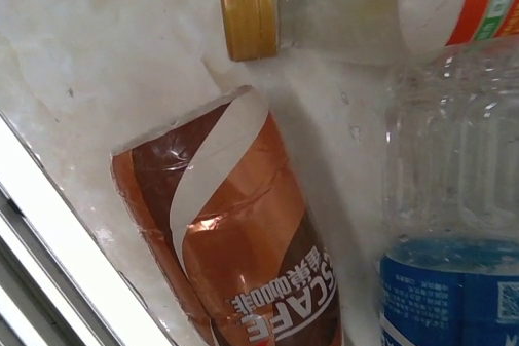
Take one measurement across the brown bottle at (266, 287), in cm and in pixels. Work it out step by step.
True size ≈ 5.2 cm
Endpoints: (192, 323), (329, 258)
Size in the image = √((329 - 192)² + (323 - 258)²) = 152 px
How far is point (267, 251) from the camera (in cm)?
12.0
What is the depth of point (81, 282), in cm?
18.2
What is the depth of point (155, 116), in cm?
17.3
